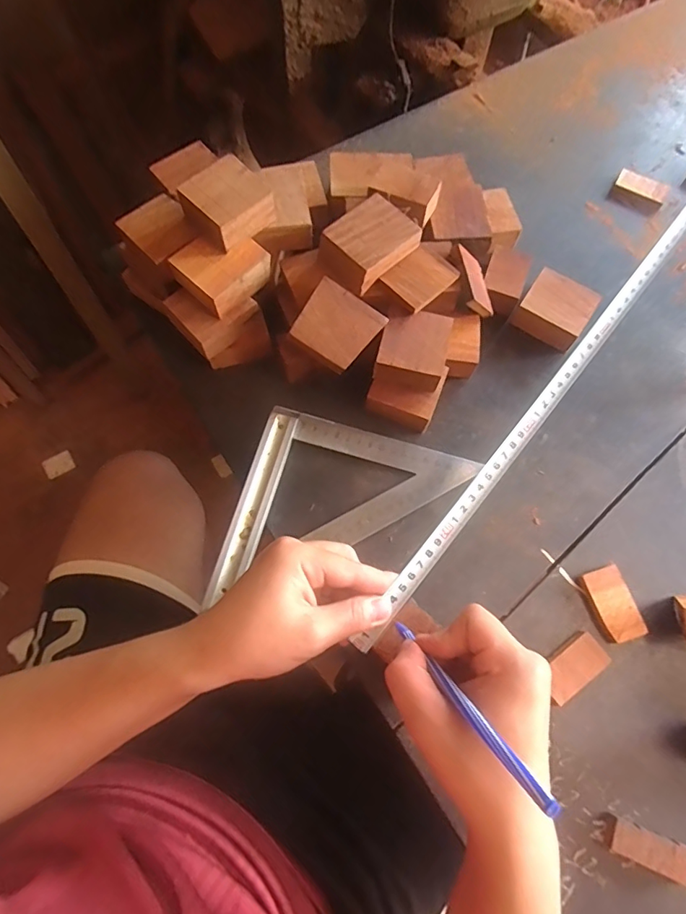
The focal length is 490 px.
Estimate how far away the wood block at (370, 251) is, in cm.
41.6
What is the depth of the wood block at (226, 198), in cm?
39.3
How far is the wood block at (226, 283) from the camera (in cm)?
40.4
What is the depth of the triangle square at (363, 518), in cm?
40.2
